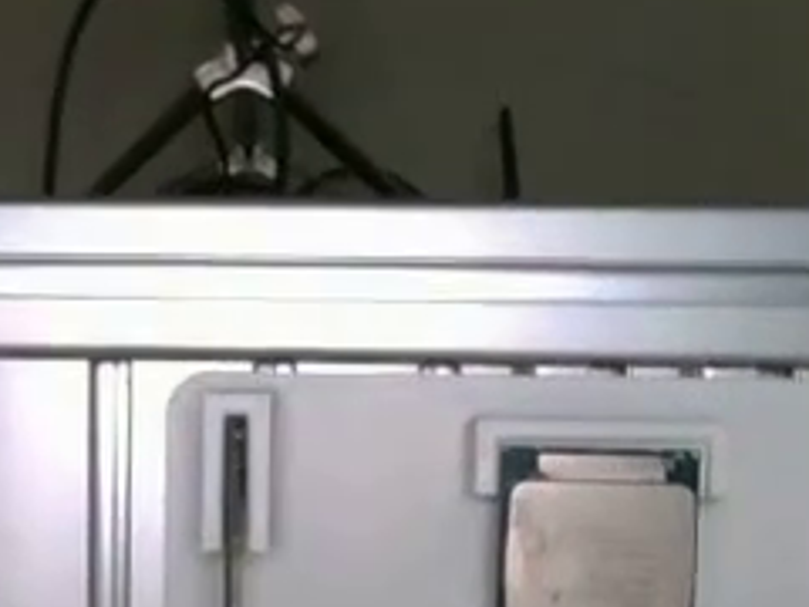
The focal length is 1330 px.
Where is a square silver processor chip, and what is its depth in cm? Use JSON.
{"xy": [598, 531], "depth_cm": 29.8}
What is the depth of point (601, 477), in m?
0.30
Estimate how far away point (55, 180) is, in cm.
115.7
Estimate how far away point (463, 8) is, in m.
1.16
